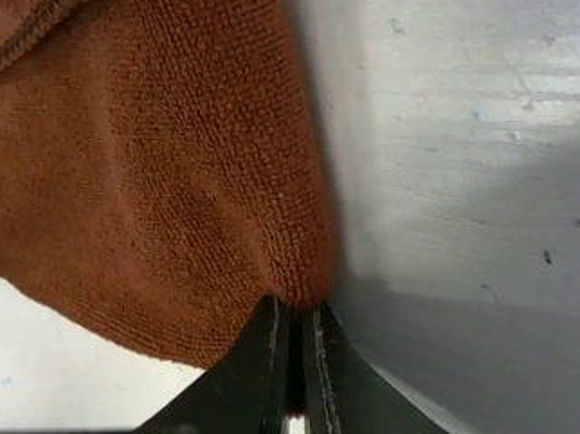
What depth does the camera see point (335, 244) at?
138 mm
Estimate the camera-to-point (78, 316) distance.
191 mm
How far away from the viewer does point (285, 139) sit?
123 mm
